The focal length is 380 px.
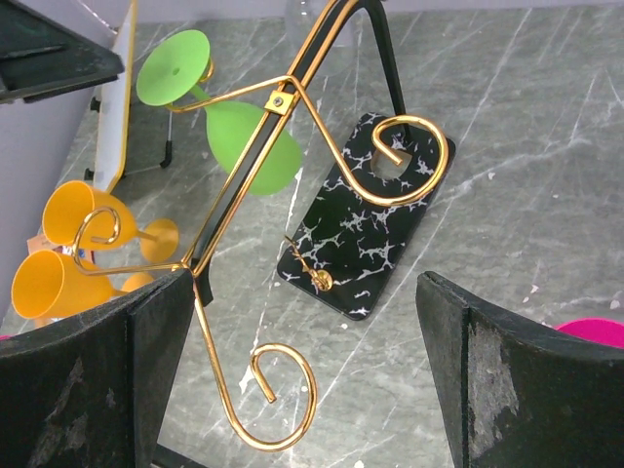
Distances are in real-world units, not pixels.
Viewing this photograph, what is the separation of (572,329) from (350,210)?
0.291 metres

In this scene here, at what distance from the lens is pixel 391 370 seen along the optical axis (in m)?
0.460

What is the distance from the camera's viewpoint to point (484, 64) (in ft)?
1.717

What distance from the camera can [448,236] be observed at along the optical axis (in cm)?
48.0

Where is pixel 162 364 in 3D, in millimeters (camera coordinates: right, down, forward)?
(-47, 40, 115)

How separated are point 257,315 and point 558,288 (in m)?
0.373

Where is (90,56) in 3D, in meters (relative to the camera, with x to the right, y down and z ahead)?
(-0.178, -0.136, 0.295)

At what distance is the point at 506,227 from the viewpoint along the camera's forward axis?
1.512 feet

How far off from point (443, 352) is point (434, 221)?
0.389m

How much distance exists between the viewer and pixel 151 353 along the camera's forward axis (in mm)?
107

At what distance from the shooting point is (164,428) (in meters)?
0.533

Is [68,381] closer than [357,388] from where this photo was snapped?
Yes

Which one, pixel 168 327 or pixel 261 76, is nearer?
pixel 168 327

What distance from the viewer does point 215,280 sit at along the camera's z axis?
0.568 m

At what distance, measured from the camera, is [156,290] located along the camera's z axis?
11.4 centimetres

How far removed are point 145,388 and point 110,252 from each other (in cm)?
62.3

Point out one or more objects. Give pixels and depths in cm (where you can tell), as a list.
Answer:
- white board [115,107]: 57.8 cm
- gold scroll hook [269,394]

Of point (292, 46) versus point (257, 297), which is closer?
point (257, 297)
